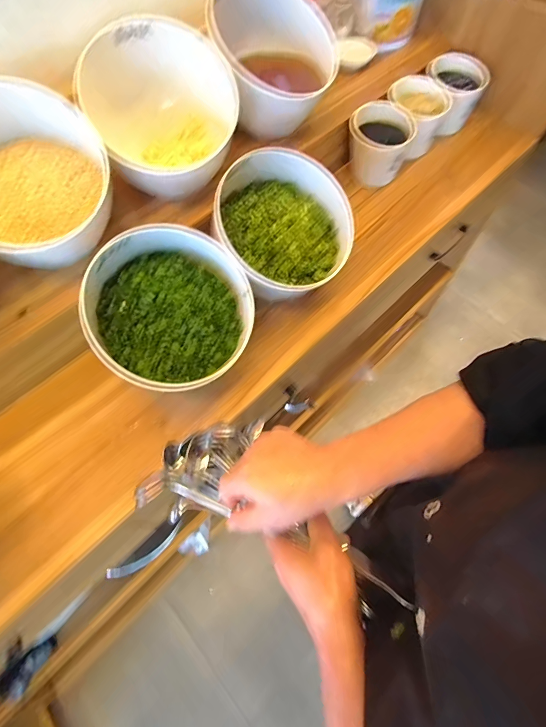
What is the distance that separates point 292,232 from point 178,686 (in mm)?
1303

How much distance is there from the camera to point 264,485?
283 millimetres

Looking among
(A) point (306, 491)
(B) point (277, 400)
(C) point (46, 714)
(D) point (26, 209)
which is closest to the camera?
(A) point (306, 491)

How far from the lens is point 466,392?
0.293 meters

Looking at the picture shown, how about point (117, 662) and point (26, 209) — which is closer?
point (26, 209)

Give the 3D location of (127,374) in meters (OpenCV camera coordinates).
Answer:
(-0.177, 0.013, 0.432)

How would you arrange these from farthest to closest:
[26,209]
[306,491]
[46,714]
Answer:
[46,714] → [26,209] → [306,491]

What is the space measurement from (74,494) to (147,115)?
1.973 feet

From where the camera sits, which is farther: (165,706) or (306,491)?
(165,706)

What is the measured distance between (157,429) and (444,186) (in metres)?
0.729

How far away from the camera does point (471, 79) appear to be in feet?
2.382

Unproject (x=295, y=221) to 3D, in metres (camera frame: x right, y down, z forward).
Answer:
(0.035, -0.224, 0.561)

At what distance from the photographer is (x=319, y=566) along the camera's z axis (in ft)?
0.977

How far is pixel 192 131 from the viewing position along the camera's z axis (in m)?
0.606

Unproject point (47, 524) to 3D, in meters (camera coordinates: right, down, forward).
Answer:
(-0.303, 0.216, 0.478)

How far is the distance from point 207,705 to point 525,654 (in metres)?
1.284

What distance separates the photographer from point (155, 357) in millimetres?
466

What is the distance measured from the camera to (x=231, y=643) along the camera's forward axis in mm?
1069

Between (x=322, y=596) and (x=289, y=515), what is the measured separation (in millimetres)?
73

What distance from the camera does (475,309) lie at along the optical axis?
61.04 inches

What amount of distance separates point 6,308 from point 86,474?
31.5 cm

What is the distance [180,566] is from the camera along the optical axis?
1.128m

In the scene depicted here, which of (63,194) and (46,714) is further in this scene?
(46,714)
